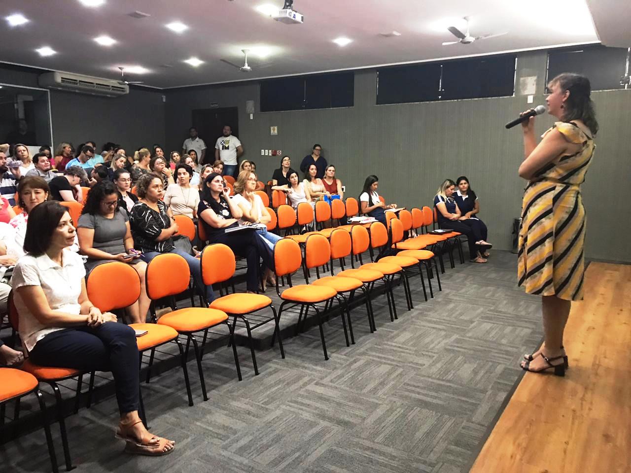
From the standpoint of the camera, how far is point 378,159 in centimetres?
912

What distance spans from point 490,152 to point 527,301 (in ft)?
12.0

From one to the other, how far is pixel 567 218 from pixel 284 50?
19.2 feet

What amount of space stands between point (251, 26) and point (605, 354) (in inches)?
204

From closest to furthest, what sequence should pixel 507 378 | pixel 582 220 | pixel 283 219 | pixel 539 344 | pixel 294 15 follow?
pixel 582 220 < pixel 507 378 < pixel 539 344 < pixel 294 15 < pixel 283 219

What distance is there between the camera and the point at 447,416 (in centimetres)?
273

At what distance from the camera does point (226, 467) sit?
7.34 ft

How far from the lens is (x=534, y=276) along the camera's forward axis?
275 centimetres

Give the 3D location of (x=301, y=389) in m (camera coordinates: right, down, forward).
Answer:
(-0.09, 0.97, 3.05)

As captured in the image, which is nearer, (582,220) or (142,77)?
(582,220)

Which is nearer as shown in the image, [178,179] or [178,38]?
[178,179]

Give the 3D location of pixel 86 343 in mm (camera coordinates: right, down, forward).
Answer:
(-1109, 517, 2350)

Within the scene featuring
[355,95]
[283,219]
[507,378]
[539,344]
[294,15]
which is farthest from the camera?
[355,95]

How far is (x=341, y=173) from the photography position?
960cm

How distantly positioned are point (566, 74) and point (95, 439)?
3162 millimetres

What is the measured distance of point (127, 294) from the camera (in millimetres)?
2947

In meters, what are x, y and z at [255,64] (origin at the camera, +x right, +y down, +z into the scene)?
(-1.06, -3.03, 8.52)

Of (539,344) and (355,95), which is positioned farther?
(355,95)

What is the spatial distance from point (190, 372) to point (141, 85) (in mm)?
9613

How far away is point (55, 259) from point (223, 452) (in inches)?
50.5

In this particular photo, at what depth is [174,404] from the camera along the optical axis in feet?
9.34

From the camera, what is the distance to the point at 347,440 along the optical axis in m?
2.48

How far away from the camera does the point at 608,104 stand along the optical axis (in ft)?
23.0
